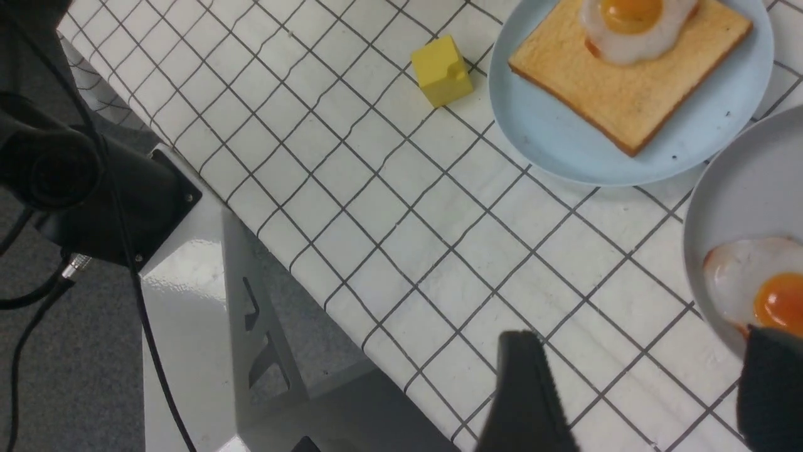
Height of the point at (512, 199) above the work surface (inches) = 0
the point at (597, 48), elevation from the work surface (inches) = 1
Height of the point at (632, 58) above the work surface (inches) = 1
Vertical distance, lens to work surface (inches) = 16
